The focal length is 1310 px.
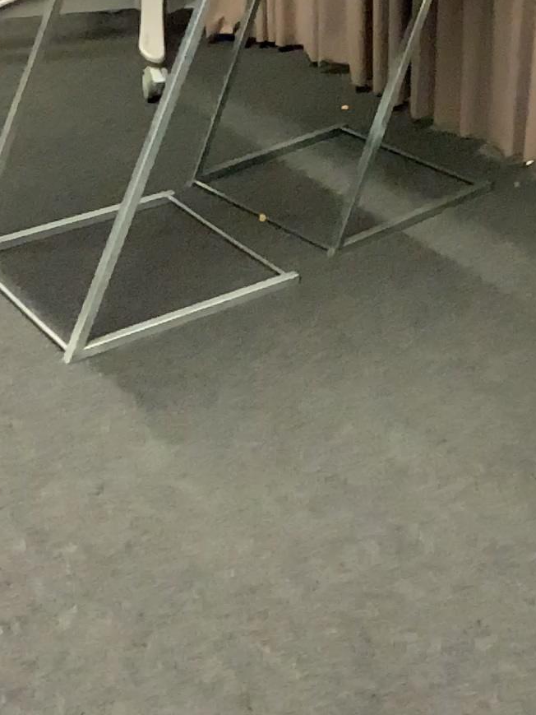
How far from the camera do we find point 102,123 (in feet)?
12.8

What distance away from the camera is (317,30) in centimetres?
418

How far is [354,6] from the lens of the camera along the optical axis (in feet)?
13.2

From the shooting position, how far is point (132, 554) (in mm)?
2266

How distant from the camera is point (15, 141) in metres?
3.77

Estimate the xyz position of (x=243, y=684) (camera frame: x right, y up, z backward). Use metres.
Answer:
(-0.03, -0.48, -2.01)

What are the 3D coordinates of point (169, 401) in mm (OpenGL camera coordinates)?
(-195, -84, -2657)

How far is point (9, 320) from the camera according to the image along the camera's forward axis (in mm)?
2931

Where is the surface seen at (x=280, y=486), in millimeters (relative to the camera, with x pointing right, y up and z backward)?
(24, -232, -2415)

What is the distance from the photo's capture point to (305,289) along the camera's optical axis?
303 cm

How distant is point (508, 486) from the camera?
2.39m

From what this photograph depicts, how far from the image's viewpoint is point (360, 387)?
2.68 m
